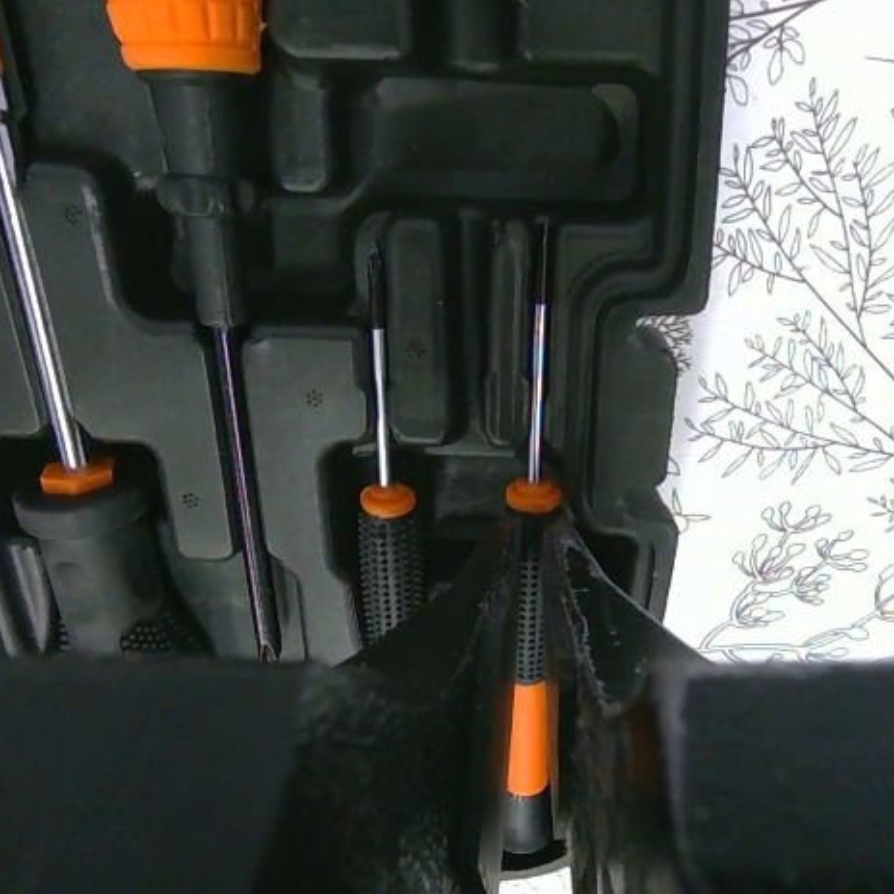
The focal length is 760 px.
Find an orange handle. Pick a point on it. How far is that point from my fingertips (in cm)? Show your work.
Where the fingertips would meet: pixel (531, 534), depth ≈ 14.9 cm
Orange handle: pixel (178, 18), depth ≈ 11.2 cm
Ahead = object depth - fingertip depth = 11.2 - 14.9 = -3.7 cm
Right of the fingertips ≈ -5.3 cm
Down from the fingertips ≈ -8.2 cm
Total distance = √(ahead² + right² + down²) = √((-3.7)² + (-5.3)² + (-8.2)²) = 10.4 cm
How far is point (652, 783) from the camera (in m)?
0.034
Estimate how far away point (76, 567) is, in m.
0.153
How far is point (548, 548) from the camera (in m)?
0.130
